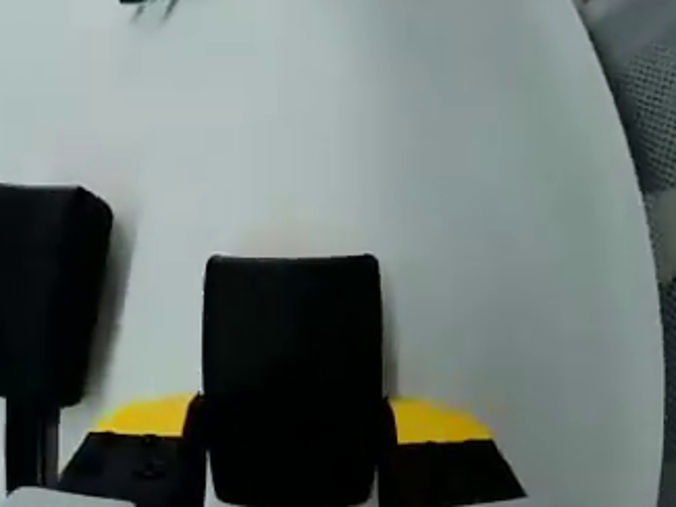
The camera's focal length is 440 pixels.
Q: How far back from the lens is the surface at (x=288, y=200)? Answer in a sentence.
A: From the viewpoint of this photo, the surface at (x=288, y=200) is 0.154 metres away.
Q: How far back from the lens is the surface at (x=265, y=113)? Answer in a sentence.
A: From the viewpoint of this photo, the surface at (x=265, y=113) is 0.163 metres away.
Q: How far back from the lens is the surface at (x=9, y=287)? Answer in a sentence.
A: From the viewpoint of this photo, the surface at (x=9, y=287) is 0.111 metres away.
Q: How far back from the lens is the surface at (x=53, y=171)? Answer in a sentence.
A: From the viewpoint of this photo, the surface at (x=53, y=171) is 0.149 metres away.
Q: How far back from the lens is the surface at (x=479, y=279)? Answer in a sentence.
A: From the viewpoint of this photo, the surface at (x=479, y=279) is 0.151 metres away.
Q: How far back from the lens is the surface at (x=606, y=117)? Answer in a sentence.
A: From the viewpoint of this photo, the surface at (x=606, y=117) is 0.178 metres away.
